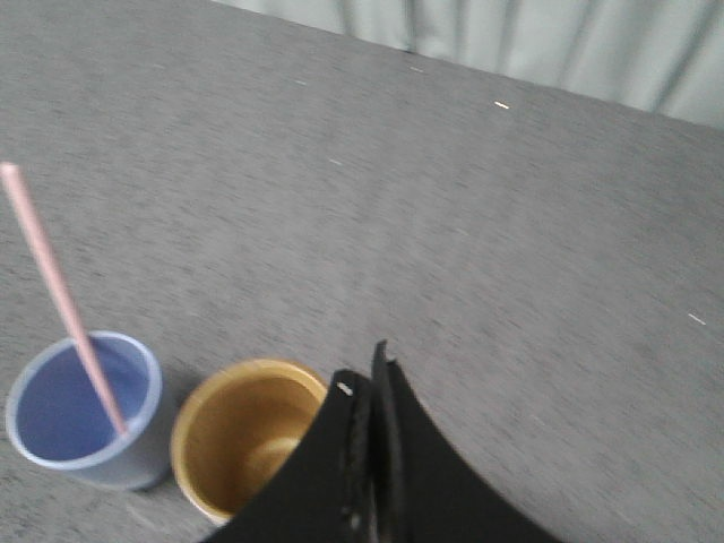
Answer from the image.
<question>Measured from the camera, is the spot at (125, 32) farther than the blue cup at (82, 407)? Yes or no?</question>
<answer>Yes.</answer>
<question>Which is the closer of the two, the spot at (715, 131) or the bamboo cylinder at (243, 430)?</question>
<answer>The bamboo cylinder at (243, 430).</answer>
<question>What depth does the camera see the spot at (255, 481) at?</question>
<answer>13.7in.</answer>
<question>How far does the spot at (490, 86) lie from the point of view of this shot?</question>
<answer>24.7in.</answer>
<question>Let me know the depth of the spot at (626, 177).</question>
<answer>21.7in.</answer>
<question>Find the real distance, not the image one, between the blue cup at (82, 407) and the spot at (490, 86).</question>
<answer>20.1in.</answer>
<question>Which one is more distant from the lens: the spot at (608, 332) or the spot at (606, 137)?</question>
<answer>The spot at (606, 137).</answer>
